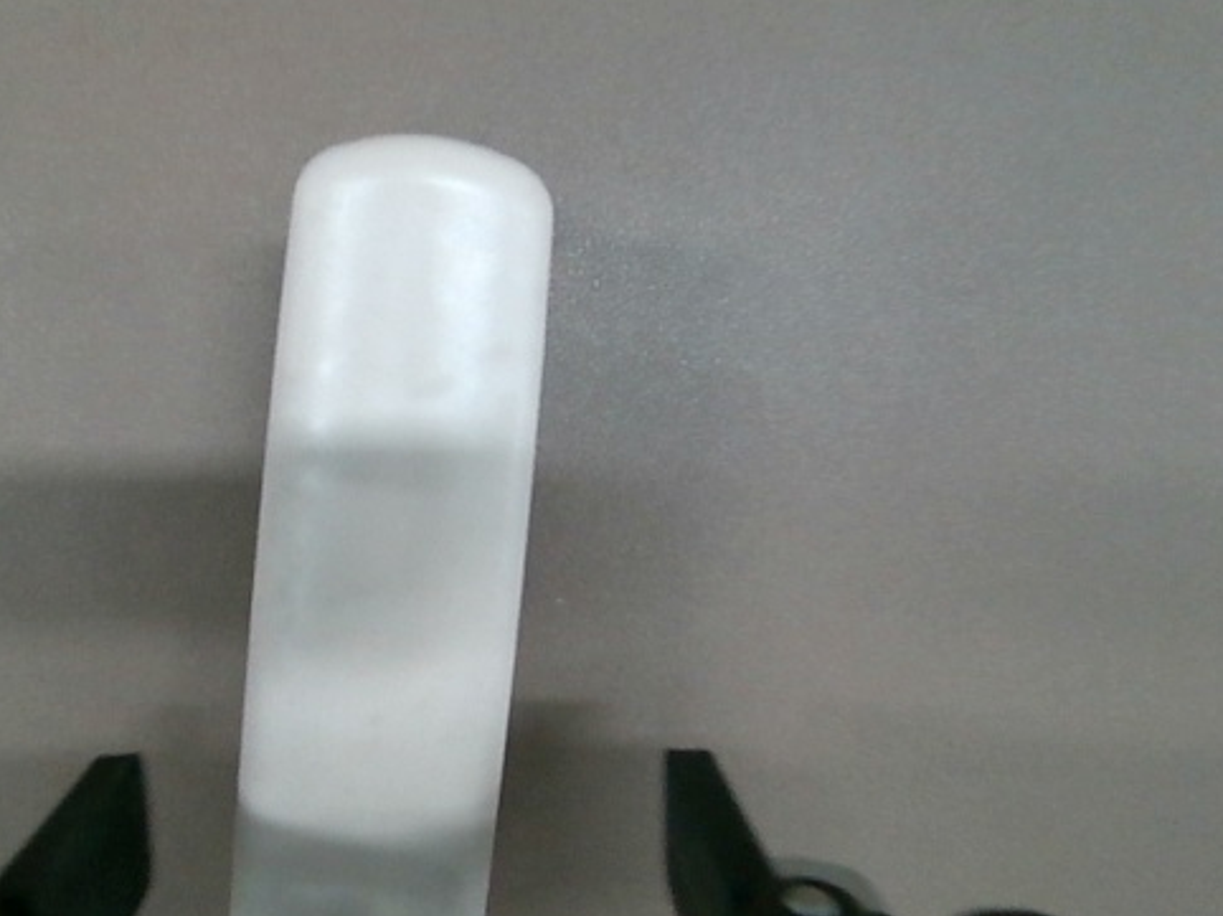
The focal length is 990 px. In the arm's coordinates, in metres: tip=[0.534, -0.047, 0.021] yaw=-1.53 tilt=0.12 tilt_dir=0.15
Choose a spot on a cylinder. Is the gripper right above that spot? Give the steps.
Cylinder: at (417, 265)
Where the gripper would land: (406, 780)
Gap right in the image ≈ 0.004 m
Gap up in the image ≈ 0.081 m
Image right, in the arm's axes = (cos(yaw), sin(yaw)) = (cos(-1.53), sin(-1.53)) = (0.041, -0.999)
Image up, in the arm's axes = (-sin(yaw), cos(yaw)) = (0.999, 0.041)
Move = gap right · image right + gap up · image up = 0.004 · (0.041, -0.999) + 0.081 · (0.999, 0.041) = (0.081, -0.001) m
New position = tip + move = (0.534, -0.047) + (0.081, -0.001) = (0.615, -0.048) m
Length of the move = √(0.081² + (-0.001)²) = 0.081 m
Lined up (within 0.02 m)? 0.081 ≥ 0.02, so no
